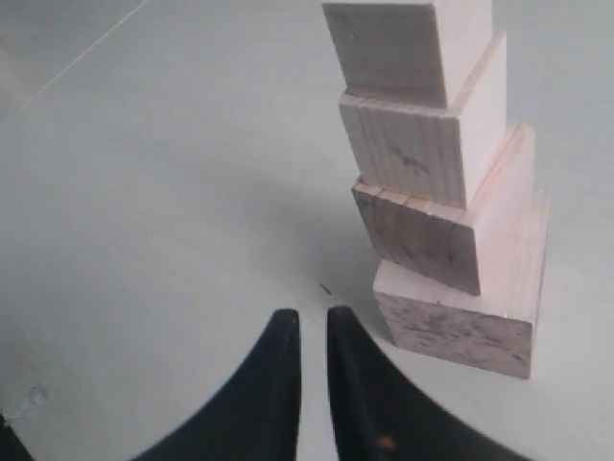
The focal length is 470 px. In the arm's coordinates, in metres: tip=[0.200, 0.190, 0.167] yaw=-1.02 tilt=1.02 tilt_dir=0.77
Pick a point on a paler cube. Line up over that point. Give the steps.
Paler cube: at (422, 155)
Where the gripper would land: below the image
Gap right in the image ≈ 0.037 m
Gap up in the image ≈ 0.081 m
Image right, in the arm's axes = (cos(yaw), sin(yaw)) = (cos(-1.02), sin(-1.02)) = (0.523, -0.852)
Image up, in the arm's axes = (-sin(yaw), cos(yaw)) = (0.852, 0.523)
Move = gap right × image right + gap up × image up = 0.037 × (0.523, -0.852) + 0.081 × (0.852, 0.523) = (0.088, 0.011) m
Goal = tip + move = (0.200, 0.190) + (0.088, 0.011) = (0.288, 0.201) m
Distance to move = √(0.088² + 0.011²) = 0.089 m
Lined up to begin with (within 0.02 m)? 0.089 ≥ 0.02, so no
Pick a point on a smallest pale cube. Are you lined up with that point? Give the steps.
Smallest pale cube: at (398, 49)
Where the gripper would land: below the image
Gap right in the image ≈ 0.035 m
Gap up in the image ≈ 0.087 m
Image right, in the arm's axes = (cos(yaw), sin(yaw)) = (cos(-1.02), sin(-1.02)) = (0.523, -0.852)
Image up, in the arm's axes = (-sin(yaw), cos(yaw)) = (0.852, 0.523)
Move = gap right × image right + gap up × image up = 0.035 × (0.523, -0.852) + 0.087 × (0.852, 0.523) = (0.092, 0.016) m
Goal = tip + move = (0.200, 0.190) + (0.092, 0.016) = (0.292, 0.206) m
Distance to move = √(0.092² + 0.016²) = 0.093 m
Lined up (within 0.02 m)? 0.093 ≥ 0.02, so no
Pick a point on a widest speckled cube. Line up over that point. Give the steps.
Widest speckled cube: at (460, 322)
Where the gripper would land: below the image
Gap right in the image ≈ 0.040 m
Gap up in the image ≈ 0.055 m
Image right, in the arm's axes = (cos(yaw), sin(yaw)) = (cos(-1.02), sin(-1.02)) = (0.523, -0.852)
Image up, in the arm's axes = (-sin(yaw), cos(yaw)) = (0.852, 0.523)
Move = gap right × image right + gap up × image up = 0.040 × (0.523, -0.852) + 0.055 × (0.852, 0.523) = (0.068, -0.005) m
Goal = tip + move = (0.200, 0.190) + (0.068, -0.005) = (0.268, 0.185) m
Distance to move = √(0.068² + (-0.005)²) = 0.068 m
Lined up to begin with (within 0.02 m)? 0.068 ≥ 0.02, so no
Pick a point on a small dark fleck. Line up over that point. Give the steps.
Small dark fleck: at (326, 289)
Where the gripper would land: below the image
Gap right in the image ≈ -0.050 m
Gap up in the image ≈ 0.120 m
Image right, in the arm's axes = (cos(yaw), sin(yaw)) = (cos(-1.02), sin(-1.02)) = (0.523, -0.852)
Image up, in the arm's axes = (-sin(yaw), cos(yaw)) = (0.852, 0.523)
Move = gap right × image right + gap up × image up = -0.050 × (0.523, -0.852) + 0.120 × (0.852, 0.523) = (0.076, 0.105) m
Goal = tip + move = (0.200, 0.190) + (0.076, 0.105) = (0.276, 0.295) m
Distance to move = √(0.076² + 0.105²) = 0.130 m
Lined up to begin with (within 0.02 m)? 0.130 ≥ 0.02, so no
